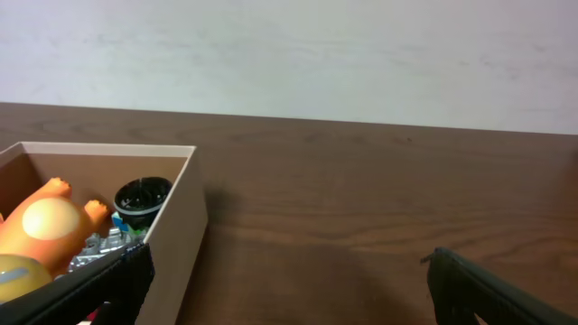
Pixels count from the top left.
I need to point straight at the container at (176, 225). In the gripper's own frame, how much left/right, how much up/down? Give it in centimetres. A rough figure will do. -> Left 9 centimeters / down 8 centimeters.
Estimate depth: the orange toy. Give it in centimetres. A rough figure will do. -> ~24 centimeters.
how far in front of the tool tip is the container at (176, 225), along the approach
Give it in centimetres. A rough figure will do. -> ~13 centimeters.
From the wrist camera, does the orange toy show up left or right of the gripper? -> Left.
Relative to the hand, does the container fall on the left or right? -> Left.
